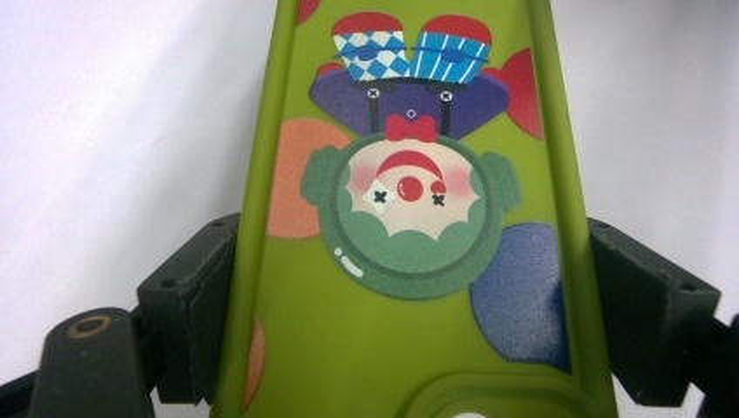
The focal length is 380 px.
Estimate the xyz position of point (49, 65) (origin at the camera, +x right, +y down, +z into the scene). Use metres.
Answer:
(-0.143, -0.064, 0.168)

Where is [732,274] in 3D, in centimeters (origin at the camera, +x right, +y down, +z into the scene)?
(15.1, 2.7, 15.6)

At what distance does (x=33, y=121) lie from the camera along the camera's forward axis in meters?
0.160

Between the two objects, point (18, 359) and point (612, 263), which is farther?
point (18, 359)

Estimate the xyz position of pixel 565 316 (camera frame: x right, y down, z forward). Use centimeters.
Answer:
(3.5, 1.9, 6.8)

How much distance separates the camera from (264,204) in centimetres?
7.5

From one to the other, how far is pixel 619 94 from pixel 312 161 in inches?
6.73

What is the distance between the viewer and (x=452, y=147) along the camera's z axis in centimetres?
7.9

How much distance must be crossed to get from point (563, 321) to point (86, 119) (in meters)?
0.191

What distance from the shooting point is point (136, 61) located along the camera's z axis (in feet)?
0.559

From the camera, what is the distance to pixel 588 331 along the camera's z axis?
66 millimetres

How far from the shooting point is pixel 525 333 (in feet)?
0.219

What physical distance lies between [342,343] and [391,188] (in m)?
0.031

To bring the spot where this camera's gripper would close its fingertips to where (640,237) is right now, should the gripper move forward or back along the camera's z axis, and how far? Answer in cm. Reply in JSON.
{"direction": "forward", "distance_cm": 4.5}

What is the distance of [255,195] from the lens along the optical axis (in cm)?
7.5

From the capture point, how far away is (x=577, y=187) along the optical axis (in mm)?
75

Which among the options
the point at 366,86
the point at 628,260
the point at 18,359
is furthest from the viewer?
the point at 18,359

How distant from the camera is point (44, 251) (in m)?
0.144

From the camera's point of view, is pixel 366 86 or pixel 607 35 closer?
pixel 366 86

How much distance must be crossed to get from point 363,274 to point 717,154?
7.67 inches

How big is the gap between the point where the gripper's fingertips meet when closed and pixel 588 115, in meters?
0.121

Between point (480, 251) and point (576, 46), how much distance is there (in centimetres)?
16.6

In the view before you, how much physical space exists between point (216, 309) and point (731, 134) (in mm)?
231

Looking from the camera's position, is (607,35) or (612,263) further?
(607,35)

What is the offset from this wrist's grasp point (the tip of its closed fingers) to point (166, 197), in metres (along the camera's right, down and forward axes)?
(-0.091, -0.012, 0.038)

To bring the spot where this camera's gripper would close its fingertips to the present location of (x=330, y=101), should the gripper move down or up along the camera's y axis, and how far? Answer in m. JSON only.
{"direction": "up", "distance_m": 0.031}

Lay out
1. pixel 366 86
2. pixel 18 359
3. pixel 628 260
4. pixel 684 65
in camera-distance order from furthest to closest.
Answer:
pixel 684 65, pixel 18 359, pixel 366 86, pixel 628 260
